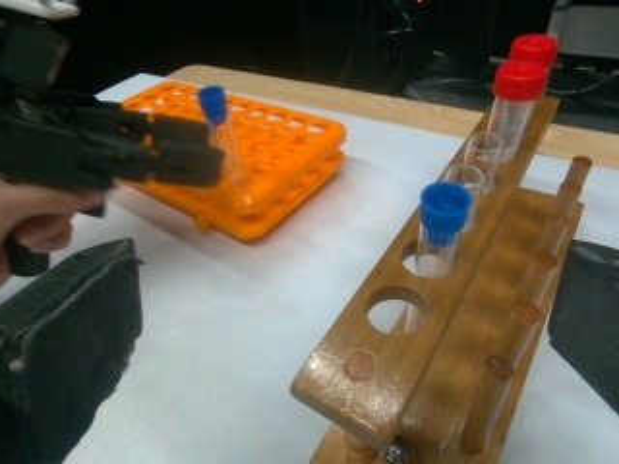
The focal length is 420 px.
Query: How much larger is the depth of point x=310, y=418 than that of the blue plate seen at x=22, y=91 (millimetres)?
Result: I can't tell, because I don't see any blue plate.
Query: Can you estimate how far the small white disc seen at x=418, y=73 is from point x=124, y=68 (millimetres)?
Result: No small white disc in view, so I can't say.
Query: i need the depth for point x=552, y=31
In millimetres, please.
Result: 1422 millimeters.
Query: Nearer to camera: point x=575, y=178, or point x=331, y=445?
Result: Point x=331, y=445.
